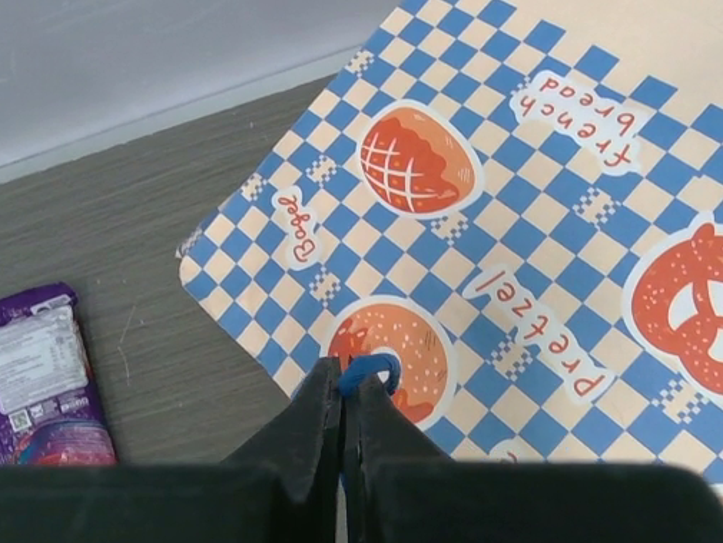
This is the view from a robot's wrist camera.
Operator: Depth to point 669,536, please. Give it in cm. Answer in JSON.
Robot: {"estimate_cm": 3.1}
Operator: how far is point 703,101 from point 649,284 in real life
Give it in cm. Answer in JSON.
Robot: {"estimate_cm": 7.5}
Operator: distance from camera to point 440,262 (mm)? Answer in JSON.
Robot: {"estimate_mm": 219}
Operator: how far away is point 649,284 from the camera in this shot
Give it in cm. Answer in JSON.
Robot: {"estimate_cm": 19.8}
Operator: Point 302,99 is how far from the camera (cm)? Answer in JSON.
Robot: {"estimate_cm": 41.9}
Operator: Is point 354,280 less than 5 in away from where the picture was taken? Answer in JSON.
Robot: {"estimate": false}
